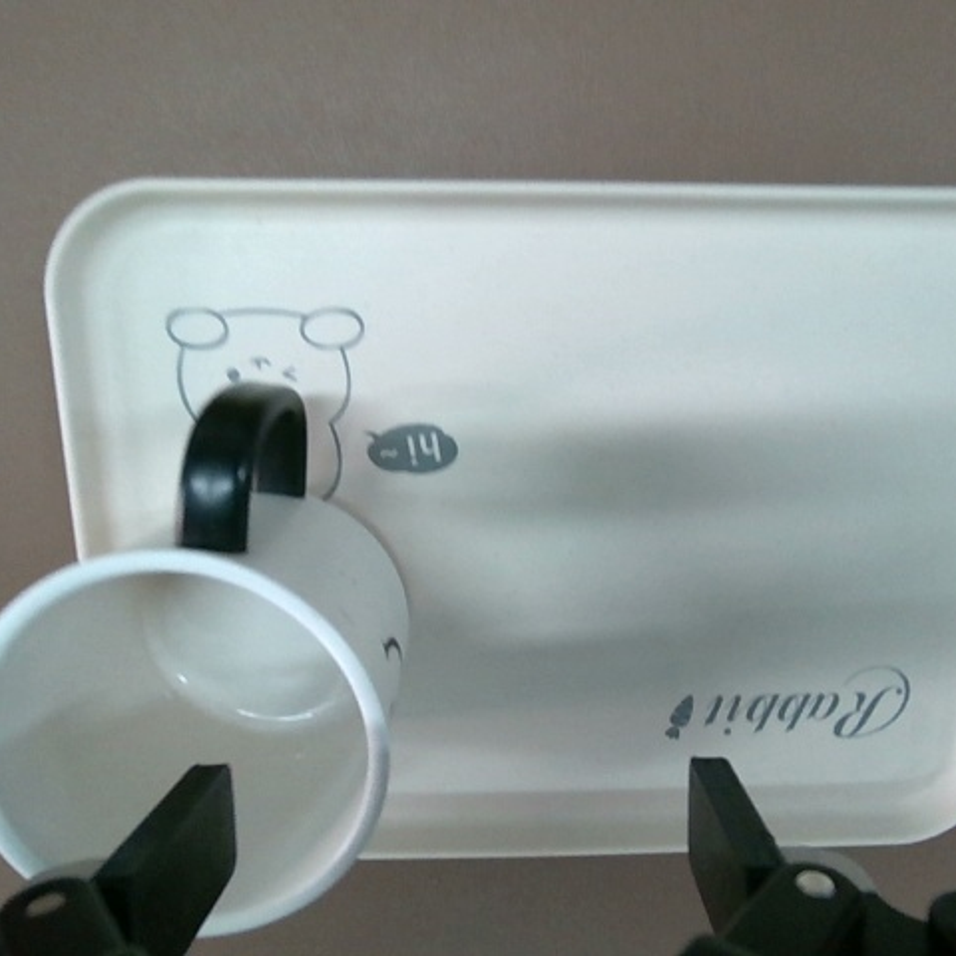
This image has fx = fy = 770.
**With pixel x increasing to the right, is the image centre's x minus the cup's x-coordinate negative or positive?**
positive

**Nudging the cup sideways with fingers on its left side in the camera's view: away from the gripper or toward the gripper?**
toward the gripper

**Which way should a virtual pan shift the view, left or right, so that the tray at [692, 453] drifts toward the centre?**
right

